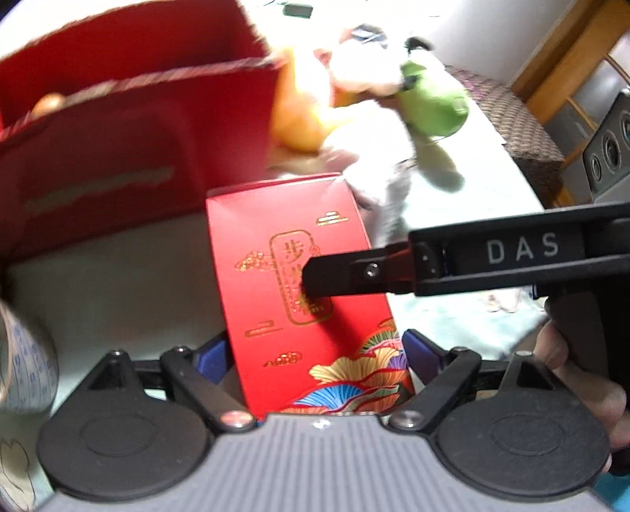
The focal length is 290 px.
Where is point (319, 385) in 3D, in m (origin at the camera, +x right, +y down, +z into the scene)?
(-0.001, 0.055, 0.127)

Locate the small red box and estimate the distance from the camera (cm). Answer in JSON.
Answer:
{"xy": [311, 299], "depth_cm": 13.6}

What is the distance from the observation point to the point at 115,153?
0.414 ft

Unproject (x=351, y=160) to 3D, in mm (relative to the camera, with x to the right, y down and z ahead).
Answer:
(20, -69, 185)

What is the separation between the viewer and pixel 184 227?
207 mm

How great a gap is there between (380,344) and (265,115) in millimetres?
139

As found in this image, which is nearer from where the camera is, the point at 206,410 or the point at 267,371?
the point at 206,410

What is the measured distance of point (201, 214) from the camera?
8.40 inches

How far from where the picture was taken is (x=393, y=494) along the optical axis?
3.8cm

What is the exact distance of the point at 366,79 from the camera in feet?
0.747

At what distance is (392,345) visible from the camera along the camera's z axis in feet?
0.454

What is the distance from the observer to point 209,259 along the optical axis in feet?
0.666

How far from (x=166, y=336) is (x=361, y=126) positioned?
0.203 m

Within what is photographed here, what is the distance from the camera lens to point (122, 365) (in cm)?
7.8

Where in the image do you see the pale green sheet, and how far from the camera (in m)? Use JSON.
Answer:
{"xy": [452, 315], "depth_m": 0.232}

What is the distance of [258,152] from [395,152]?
9.4 cm

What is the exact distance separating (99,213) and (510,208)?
430 millimetres

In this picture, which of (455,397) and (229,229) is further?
(229,229)

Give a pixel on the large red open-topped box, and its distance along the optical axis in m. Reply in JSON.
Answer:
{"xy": [130, 130], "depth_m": 0.119}

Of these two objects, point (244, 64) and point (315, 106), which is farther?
point (315, 106)
